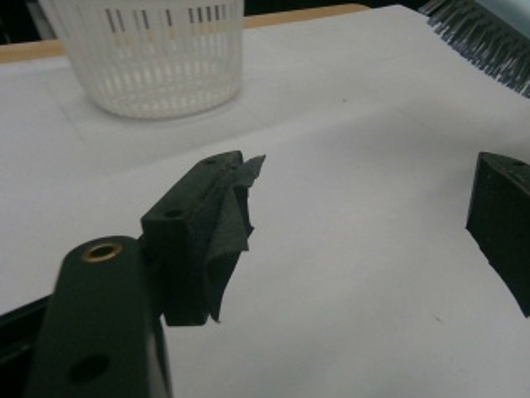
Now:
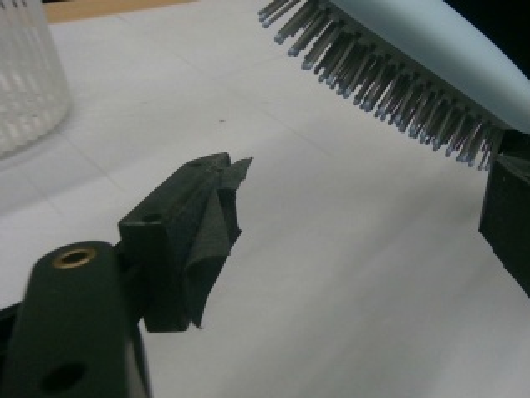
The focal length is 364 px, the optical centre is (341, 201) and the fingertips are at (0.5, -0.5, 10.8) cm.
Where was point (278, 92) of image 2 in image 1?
[386, 82]
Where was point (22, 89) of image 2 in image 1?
[207, 73]
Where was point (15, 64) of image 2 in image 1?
[205, 56]
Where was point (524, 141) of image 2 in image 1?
out of view
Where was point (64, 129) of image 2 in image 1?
[237, 98]
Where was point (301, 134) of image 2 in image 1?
[404, 112]
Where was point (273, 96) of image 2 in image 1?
[382, 84]
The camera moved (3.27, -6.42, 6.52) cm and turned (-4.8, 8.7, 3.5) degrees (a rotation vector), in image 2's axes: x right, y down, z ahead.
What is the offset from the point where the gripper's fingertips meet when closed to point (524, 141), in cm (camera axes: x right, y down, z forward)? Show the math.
Same point in image 1: out of view, so can't triangulate
Estimated depth ≈ 15.9 cm
Right of the camera = (x − centre x) × depth ÷ focal length = (524 − 341) × 15.9 ÷ 364 = 8.0 cm
Down from the camera = (y − centre y) × depth ÷ focal length = (141 − 201) × 15.9 ÷ 364 = -2.6 cm
Offset = (right, down, depth) − fingertips = (8.0, -2.6, 15.9) − (0.5, -0.5, 10.8) = (7.5, -2.1, 5.1) cm
Between the fingers? no
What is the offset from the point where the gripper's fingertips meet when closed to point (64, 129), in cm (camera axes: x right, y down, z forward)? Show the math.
Same point in image 1: (237, 98)
Lens distortion: small
Without the rotation = (237, 98) rotated by (4.8, -8.7, -3.5) degrees = (162, 66)
Shift in x = 162 − 64 = 98 px
Pixels from centre = 162 − 341 = -179 px
Depth = (focal length × move right − pixels from centre × move ahead) ÷ shift = (364 × 3.27 − (-179) × 6.52) ÷ 98 = (1190.28 − (-1167.08)) ÷ 98 = 2357.36 ÷ 98 = 24.1 cm
Right of the camera ≈ -18.6 cm
Down from the camera ≈ -4.8 cm
Offset = (right, down, depth) − fingertips = (-18.6, -4.8, 24.1) − (0.5, -0.5, 10.8) = (-19.1, -4.3, 13.3) cm
Between the fingers? no
